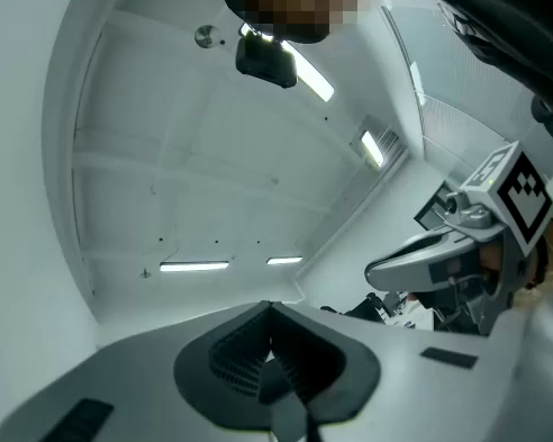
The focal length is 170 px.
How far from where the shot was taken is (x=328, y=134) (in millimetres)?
2922

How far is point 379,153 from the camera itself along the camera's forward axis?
9.220ft

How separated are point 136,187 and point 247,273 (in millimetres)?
3561

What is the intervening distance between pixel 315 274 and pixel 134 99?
5.42 meters

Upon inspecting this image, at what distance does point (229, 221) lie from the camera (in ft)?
10.24

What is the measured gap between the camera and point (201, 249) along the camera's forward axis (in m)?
3.20

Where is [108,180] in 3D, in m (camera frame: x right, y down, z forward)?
(-2.083, -0.515, 1.544)

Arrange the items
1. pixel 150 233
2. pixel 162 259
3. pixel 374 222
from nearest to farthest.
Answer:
pixel 150 233 < pixel 162 259 < pixel 374 222

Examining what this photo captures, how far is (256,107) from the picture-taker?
6.701ft

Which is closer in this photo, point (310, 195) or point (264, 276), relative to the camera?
point (310, 195)

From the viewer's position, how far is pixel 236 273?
4.34 metres

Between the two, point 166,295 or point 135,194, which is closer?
point 135,194

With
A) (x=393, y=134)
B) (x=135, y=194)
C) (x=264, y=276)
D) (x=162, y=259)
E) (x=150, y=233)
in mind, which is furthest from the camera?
(x=264, y=276)

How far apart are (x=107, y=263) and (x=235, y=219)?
2484 mm

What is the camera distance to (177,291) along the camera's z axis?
10.428 ft

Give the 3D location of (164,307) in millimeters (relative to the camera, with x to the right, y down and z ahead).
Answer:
(-2194, 1731, 2768)

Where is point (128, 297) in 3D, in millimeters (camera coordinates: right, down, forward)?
(-2843, 1499, 2470)

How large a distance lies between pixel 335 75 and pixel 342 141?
1.26 metres

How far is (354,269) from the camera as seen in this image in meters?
4.20

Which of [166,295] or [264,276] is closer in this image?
[166,295]

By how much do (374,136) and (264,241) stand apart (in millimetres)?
3522

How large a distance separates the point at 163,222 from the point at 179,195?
554 mm

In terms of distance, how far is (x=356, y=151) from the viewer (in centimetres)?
373.0
